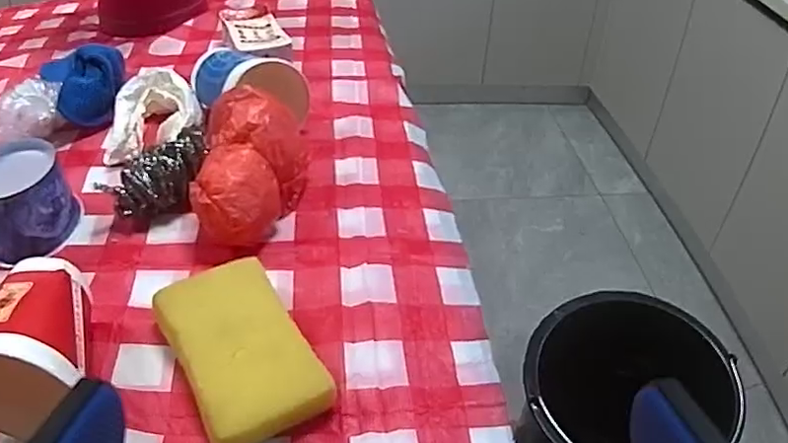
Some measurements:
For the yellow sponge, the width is 6.2 centimetres.
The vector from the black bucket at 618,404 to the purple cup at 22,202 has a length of 68.2 centimetres.
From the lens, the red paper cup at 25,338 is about 23.7 centimetres away.
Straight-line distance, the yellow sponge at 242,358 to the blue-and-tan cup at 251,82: 21.6 centimetres.
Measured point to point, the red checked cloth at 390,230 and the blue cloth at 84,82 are 28.9 centimetres apart.
